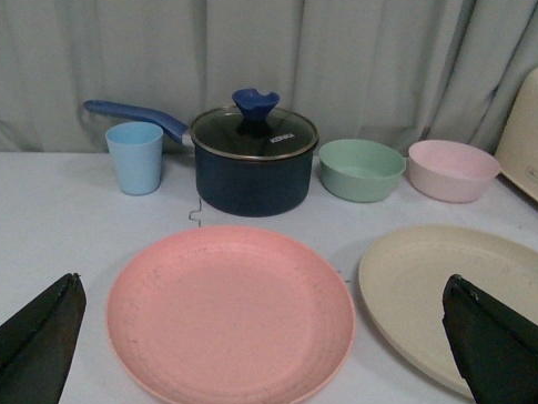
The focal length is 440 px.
Of the pink plate at [230, 317] and the beige plate at [407, 266], the fingers are closer to the pink plate.
